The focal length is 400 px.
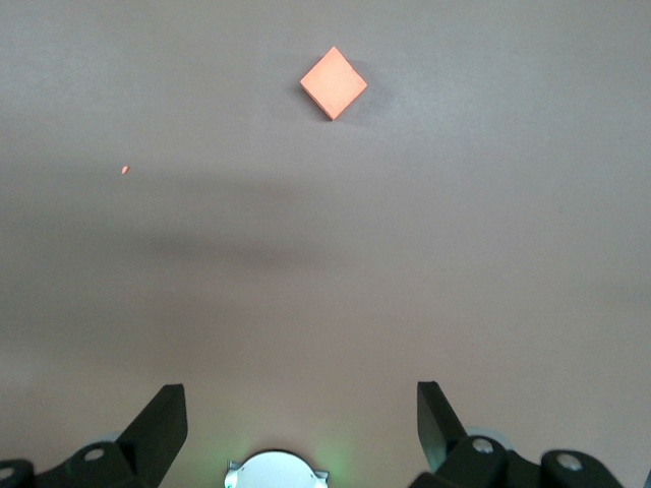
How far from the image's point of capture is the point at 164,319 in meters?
0.648

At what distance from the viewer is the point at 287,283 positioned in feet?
2.057

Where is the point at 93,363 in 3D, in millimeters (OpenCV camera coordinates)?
(-405, 203, 672)

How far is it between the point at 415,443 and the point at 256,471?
286 mm

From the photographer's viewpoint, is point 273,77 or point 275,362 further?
point 275,362

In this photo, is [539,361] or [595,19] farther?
[539,361]

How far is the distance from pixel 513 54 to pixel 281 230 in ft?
1.344

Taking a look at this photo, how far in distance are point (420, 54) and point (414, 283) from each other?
33.4 centimetres

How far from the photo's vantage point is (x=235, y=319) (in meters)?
0.645

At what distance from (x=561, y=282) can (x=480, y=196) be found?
0.647 ft

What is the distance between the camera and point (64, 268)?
2.055 feet

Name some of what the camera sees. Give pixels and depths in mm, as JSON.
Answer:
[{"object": "orange block", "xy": [334, 83], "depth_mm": 502}]

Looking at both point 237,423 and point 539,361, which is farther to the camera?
point 237,423

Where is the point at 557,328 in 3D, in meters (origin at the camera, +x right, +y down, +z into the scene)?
(0.378, 0.137, 0.642)

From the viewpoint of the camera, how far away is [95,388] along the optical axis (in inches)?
27.00

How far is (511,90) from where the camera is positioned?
1.793ft

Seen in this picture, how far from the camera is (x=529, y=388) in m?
0.672

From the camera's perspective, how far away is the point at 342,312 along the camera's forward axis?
63.9 cm
